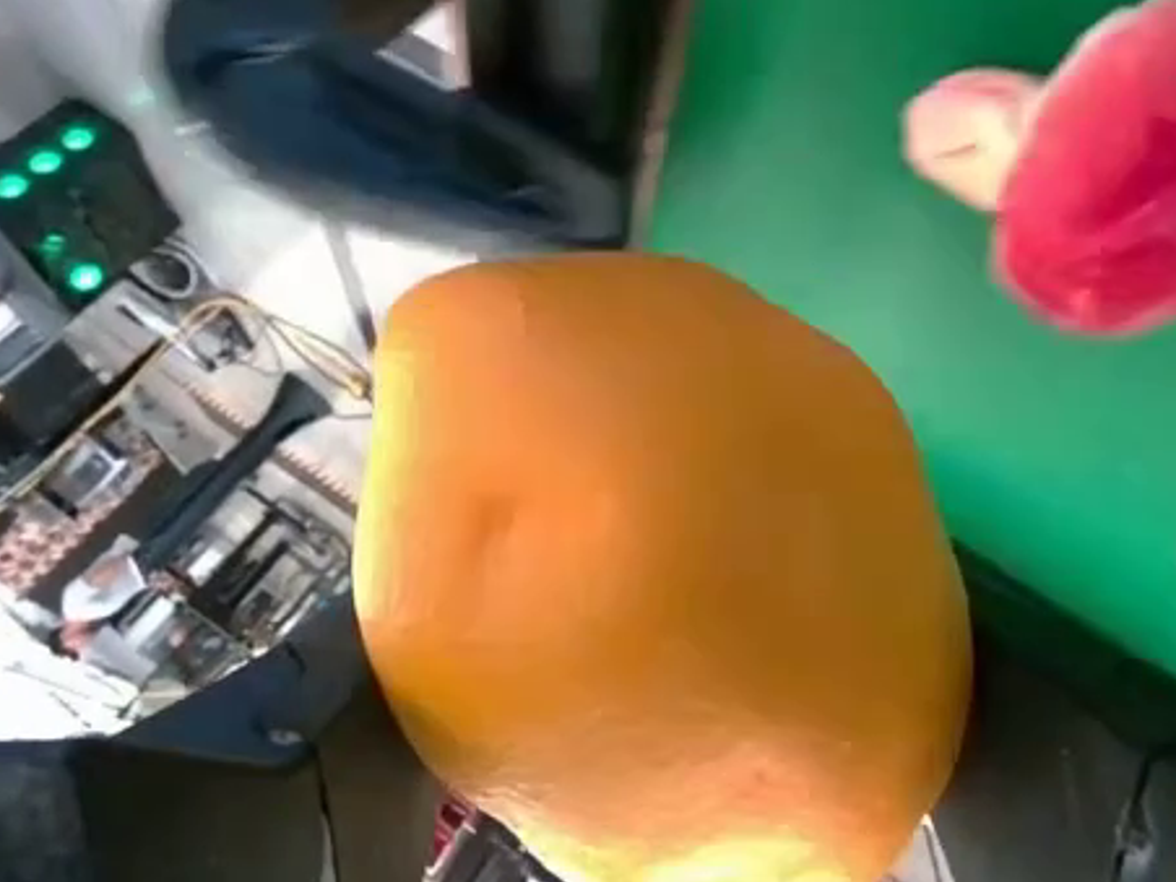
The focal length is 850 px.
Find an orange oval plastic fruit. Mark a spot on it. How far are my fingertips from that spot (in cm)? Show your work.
Where the fingertips would meet: pixel (686, 573), depth: about 11.0 cm
Orange oval plastic fruit: pixel (662, 597), depth: about 7.2 cm
Forward = object depth - fingertip depth = 7.2 - 11.0 = -3.8 cm
Right of the fingertips: about -0.6 cm
Down from the fingertips: about -0.4 cm
Straight-line distance = sqrt(forward^2 + right^2 + down^2) = sqrt((-3.8)^2 + (-0.6)^2 + (-0.4)^2) = 3.9 cm
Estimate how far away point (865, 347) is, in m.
0.135
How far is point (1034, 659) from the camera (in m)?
0.071
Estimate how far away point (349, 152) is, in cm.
11.9
